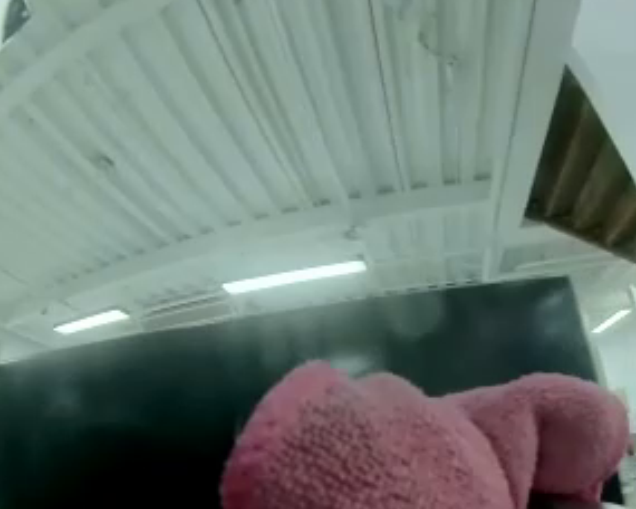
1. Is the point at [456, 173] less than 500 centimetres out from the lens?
Yes.
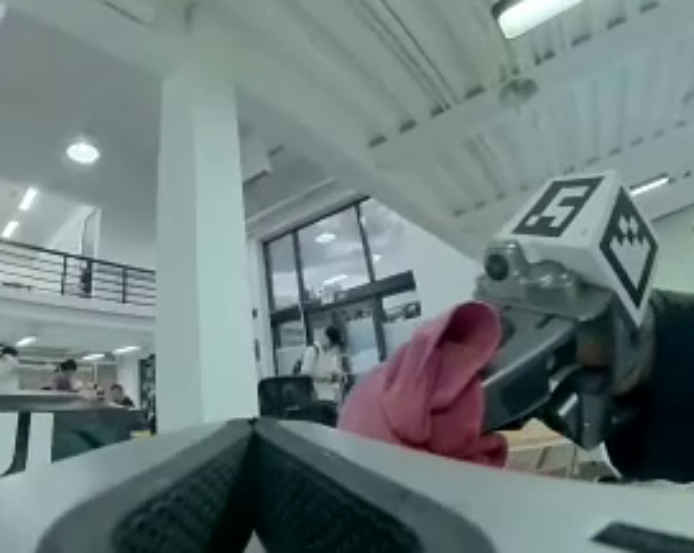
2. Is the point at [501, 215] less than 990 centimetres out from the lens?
Yes.
